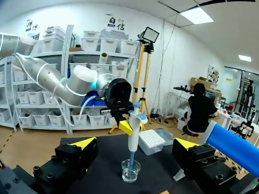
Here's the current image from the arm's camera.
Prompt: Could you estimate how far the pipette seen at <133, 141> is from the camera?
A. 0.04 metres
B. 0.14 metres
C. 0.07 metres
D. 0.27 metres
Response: D

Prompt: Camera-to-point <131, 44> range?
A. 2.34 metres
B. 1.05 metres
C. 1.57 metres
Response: C

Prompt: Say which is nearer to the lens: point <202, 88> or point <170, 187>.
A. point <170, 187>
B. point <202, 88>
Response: A

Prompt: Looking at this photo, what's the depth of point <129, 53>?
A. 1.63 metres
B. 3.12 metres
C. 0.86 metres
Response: A

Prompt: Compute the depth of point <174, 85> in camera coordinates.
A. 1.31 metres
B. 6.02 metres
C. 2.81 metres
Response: C

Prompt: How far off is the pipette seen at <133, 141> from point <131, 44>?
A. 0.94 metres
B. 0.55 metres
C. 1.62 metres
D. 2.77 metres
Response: C

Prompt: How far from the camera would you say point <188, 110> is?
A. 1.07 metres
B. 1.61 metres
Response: B

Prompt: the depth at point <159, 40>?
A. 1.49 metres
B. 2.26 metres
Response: B

